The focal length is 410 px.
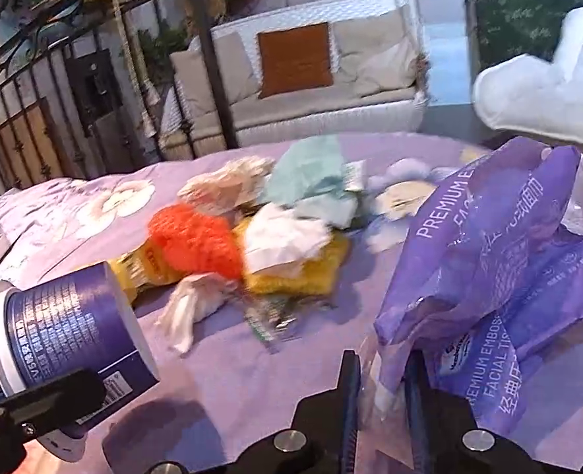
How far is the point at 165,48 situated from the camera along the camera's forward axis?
2.301 m

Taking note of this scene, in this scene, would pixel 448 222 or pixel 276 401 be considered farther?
pixel 276 401

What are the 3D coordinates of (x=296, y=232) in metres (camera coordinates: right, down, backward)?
(0.003, -0.004, -0.291)

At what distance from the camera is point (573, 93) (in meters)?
1.059

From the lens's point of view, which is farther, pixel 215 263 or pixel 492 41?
pixel 492 41

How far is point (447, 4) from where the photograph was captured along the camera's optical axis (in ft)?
6.717

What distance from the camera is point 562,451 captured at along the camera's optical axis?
0.133 metres

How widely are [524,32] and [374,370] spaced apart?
219.6 centimetres

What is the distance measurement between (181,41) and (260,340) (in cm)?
244.6

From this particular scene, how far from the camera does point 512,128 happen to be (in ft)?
3.533

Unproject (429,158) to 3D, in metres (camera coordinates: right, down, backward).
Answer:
(0.147, -0.087, -0.419)

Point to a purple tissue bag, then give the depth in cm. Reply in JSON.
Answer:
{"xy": [500, 273], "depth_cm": 12.7}

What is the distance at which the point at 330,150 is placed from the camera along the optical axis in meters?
0.365

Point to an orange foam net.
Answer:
(194, 240)

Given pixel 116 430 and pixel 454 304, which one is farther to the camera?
pixel 116 430

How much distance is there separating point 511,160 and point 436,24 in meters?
2.487

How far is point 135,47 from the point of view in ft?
3.122

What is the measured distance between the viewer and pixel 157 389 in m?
0.250

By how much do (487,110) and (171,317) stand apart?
1183mm
